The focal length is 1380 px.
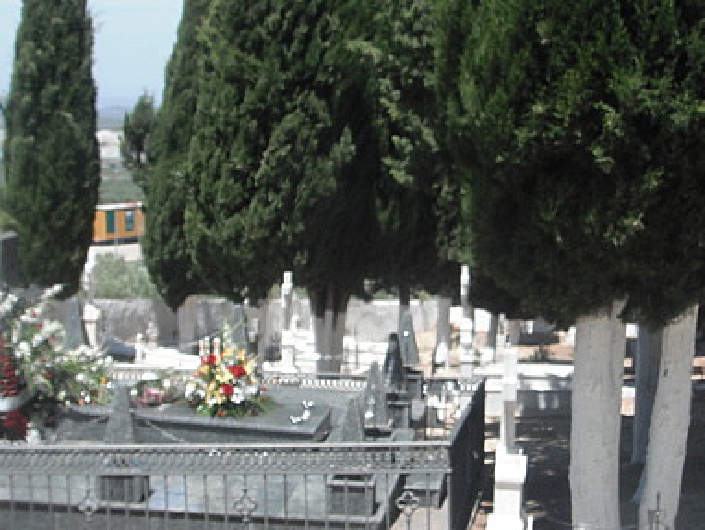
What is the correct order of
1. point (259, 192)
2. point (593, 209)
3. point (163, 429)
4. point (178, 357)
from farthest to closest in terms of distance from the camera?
point (178, 357) > point (259, 192) > point (163, 429) > point (593, 209)

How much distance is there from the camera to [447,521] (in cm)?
1141

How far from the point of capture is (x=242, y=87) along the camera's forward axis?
64.6 ft

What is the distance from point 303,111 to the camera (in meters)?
19.5

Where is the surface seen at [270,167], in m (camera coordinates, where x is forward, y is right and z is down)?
(19.51, -1.15, -1.38)

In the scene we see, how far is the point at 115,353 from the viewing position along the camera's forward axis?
27015mm

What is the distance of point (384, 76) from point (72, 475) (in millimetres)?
5177

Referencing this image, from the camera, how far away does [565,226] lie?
9.41m

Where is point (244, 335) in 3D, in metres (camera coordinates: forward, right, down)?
(21.08, -1.65, 1.07)

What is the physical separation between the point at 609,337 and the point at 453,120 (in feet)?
6.61

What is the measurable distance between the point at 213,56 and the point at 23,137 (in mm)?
6897

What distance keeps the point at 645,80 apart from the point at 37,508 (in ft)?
19.2

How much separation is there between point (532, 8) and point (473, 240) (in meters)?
1.83

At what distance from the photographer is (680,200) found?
9223 millimetres

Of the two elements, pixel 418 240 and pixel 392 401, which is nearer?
pixel 392 401

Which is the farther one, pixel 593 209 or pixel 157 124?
pixel 157 124

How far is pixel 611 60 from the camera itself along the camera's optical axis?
898 cm

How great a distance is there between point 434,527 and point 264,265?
30.3ft

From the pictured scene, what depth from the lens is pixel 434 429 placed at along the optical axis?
16.7 metres

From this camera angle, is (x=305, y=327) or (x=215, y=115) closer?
(x=215, y=115)

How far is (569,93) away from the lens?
901cm

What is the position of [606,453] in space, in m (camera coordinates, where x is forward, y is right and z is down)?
(10.30, 1.92, 1.42)

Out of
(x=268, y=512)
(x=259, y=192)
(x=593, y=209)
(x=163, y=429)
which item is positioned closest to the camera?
(x=593, y=209)
